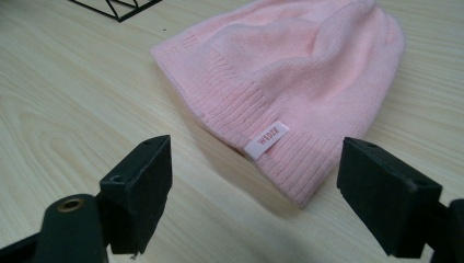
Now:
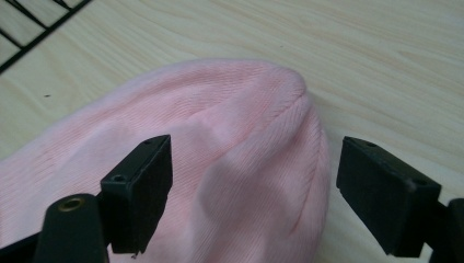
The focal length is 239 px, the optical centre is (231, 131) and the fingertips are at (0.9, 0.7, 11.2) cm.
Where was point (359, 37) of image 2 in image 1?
out of view
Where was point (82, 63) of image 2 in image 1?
[188, 14]
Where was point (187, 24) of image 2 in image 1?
out of view
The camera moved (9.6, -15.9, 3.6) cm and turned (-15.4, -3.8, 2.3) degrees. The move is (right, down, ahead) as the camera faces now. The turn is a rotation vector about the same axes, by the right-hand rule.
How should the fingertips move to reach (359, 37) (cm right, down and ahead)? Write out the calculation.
Match in image 1: out of view, so can't triangulate
Depth by eye ≈ 18.8 cm
Right of the camera = (x − centre x) × depth ÷ focal length = (359 − 231) × 18.8 ÷ 239 = 10.1 cm
Down from the camera = (y − centre y) × depth ÷ focal length = (37 − 131) × 18.8 ÷ 239 = -7.4 cm
Offset = (right, down, depth) − fingertips = (10.1, -7.4, 18.8) − (0.9, 0.7, 11.2) = (9.2, -8.1, 7.6) cm
Would the fingertips close on that exact spot? no
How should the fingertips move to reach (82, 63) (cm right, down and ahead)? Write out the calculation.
Match in image 1: (188, 14)
Lens distortion: small
Without the rotation = (188, 14) rotated by (15.4, 3.8, -2.3) degrees = (191, -76)
Parallax in y = -76 − 63 = -139 px
Pixels from centre = -76 − 131 = -207 px
Depth = (focal length × move down − pixels from centre × move ahead) ÷ parallax = (239 × (-15.9) − (-207) × 3.6) ÷ (-139) = (-3800.1 − (-745.2)) ÷ (-139) = -3054.9 ÷ (-139) = 22.0 cm
Right of the camera ≈ -13.9 cm
Down from the camera ≈ -6.4 cm
Offset = (right, down, depth) − fingertips = (-13.9, -6.4, 22.0) − (0.9, 0.7, 11.2) = (-14.8, -7.1, 10.8) cm
Would the fingertips close on that exact spot? no
